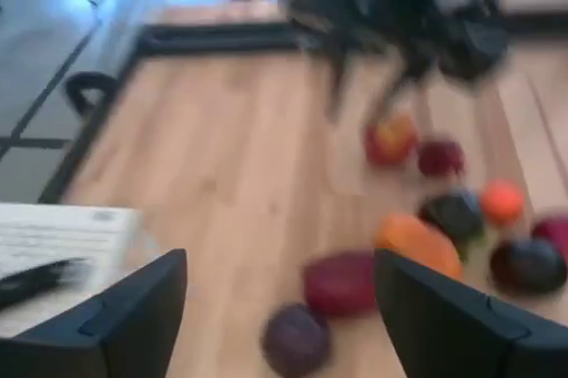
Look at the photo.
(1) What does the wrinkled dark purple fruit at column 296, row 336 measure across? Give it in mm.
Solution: Around 58 millimetres, I'd say.
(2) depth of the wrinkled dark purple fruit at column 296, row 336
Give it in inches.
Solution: Depth: 11.7 inches.
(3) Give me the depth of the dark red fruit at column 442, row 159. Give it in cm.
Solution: That's 39.9 centimetres.
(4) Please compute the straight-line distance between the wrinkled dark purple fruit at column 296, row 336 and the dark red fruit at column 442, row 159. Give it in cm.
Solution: Somewhere around 25.7 centimetres.
